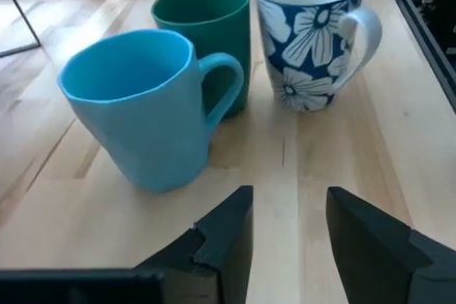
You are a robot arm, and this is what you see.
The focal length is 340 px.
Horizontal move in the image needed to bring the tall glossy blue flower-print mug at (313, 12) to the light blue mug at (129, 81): left.
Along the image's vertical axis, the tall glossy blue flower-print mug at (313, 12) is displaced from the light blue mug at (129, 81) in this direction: up.
